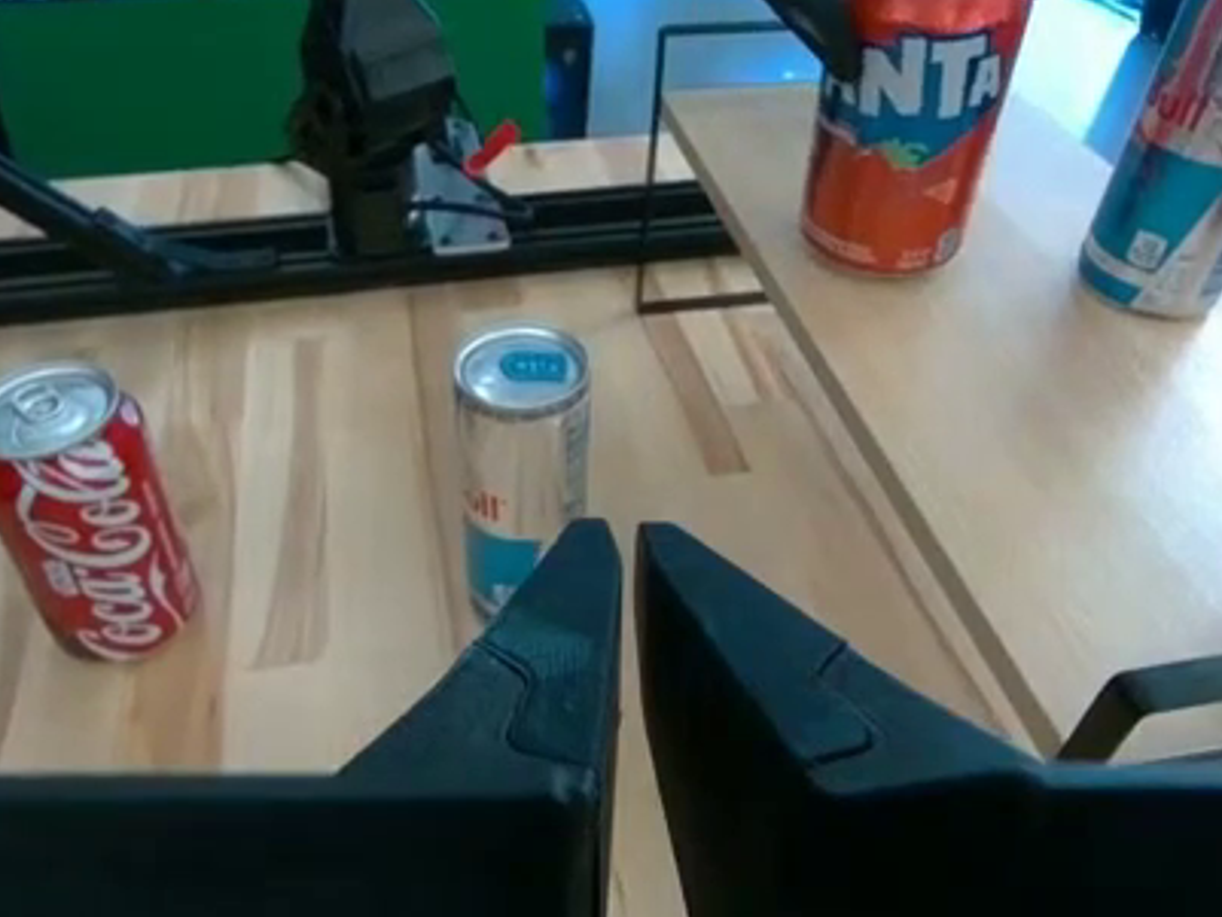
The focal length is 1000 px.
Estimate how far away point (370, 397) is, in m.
0.56
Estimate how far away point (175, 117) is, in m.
1.56
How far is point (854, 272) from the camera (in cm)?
40.1
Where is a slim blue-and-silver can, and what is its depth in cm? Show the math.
Pixel: (519, 364)
Edges: (464, 472), (586, 472)
Apparent size = 586 − 464 = 122 px
True size ≈ 4.7 cm
Distance from the camera = focal length × true size / apparent size = 1000 × 4.7 / 122 = 38.5 cm
